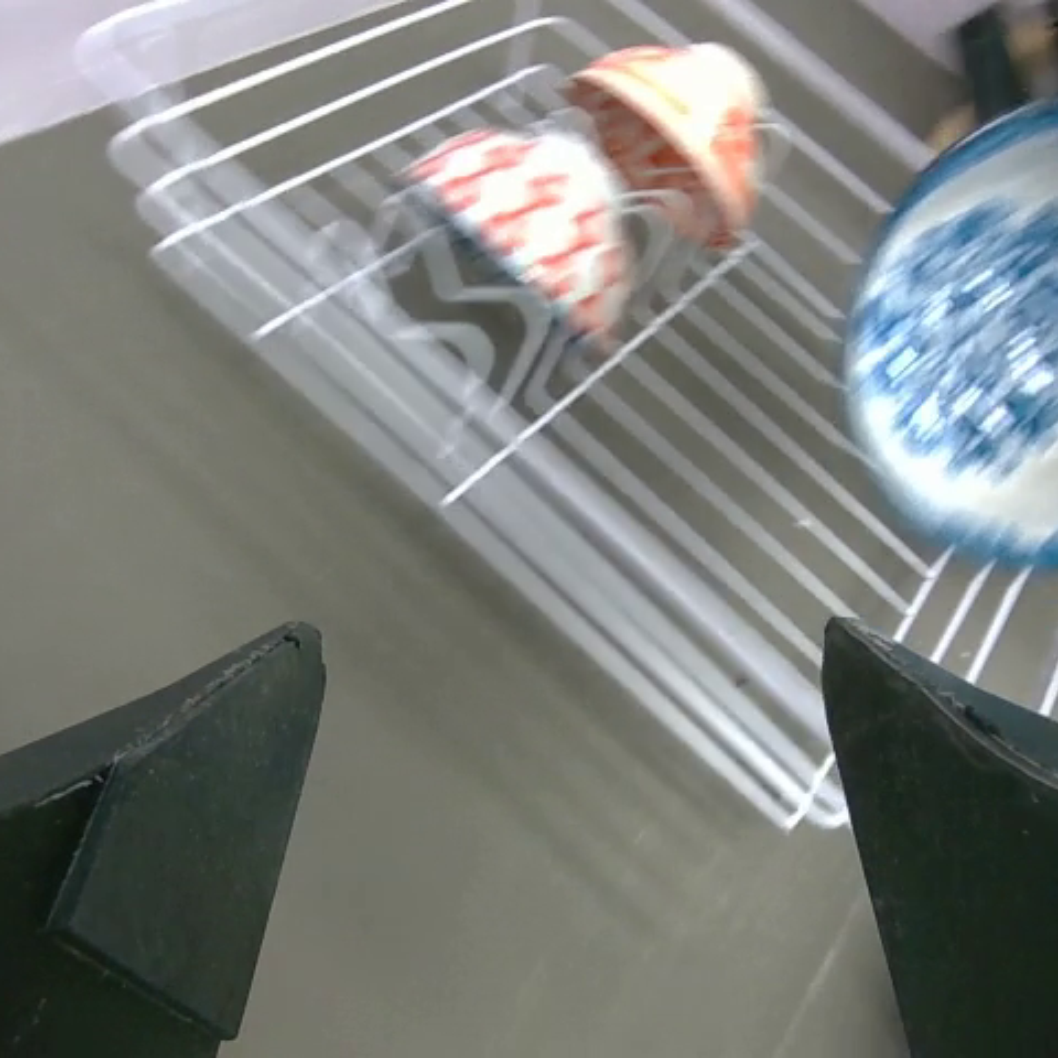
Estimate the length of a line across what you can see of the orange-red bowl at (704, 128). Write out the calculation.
Real span ≈ 9.5 cm
Edges: (636, 48), (750, 219)
Span in pixels = √((750 − 636)² + (219 − 48)²) = 206 px
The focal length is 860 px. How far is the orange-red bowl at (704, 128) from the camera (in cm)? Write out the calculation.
Distance = focal length × real span ÷ span in pixels = 860 × 9.5 ÷ 206 = 39.7 cm
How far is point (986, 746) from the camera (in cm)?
8.9
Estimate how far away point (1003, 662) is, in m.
0.449
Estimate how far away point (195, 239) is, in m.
0.398
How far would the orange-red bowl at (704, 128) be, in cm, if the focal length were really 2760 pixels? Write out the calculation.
Distance = focal length × real span ÷ span in pixels = 2760 × 9.5 ÷ 206 = 127.3 cm
